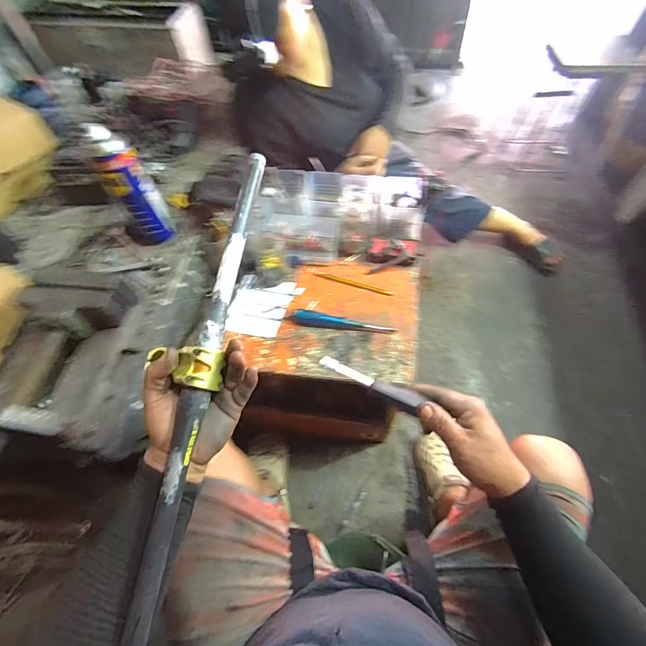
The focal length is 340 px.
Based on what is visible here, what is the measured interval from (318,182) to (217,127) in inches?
12.47

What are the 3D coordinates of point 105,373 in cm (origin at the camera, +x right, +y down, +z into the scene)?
(-33.9, 7.8, 55.2)

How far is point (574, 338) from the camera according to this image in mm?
1188

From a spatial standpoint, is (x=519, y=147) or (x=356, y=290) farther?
(x=519, y=147)

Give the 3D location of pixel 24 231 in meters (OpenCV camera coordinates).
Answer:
(-0.618, -0.191, 0.744)

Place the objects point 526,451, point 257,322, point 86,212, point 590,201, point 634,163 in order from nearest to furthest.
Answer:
point 526,451 < point 257,322 < point 86,212 < point 634,163 < point 590,201

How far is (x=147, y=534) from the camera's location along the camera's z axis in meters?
0.354

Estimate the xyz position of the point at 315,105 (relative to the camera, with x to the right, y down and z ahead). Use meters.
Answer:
(-0.016, -0.569, 0.879)

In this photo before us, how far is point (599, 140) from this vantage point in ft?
4.799

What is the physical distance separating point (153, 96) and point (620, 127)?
1771 mm

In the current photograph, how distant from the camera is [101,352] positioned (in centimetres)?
56.3

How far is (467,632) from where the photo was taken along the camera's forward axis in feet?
1.356

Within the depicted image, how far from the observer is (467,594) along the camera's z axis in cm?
44.4

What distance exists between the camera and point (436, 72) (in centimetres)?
225.8

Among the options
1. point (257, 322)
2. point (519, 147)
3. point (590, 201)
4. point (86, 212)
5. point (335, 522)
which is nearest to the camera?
point (257, 322)

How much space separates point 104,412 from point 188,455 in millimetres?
243

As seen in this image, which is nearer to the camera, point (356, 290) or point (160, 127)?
point (356, 290)

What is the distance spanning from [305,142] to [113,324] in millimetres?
671

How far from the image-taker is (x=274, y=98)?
0.846 metres

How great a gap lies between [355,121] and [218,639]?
1106 mm

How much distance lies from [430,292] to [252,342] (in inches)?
30.94

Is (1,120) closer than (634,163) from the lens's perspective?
Yes

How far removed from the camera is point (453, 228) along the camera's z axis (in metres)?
1.312
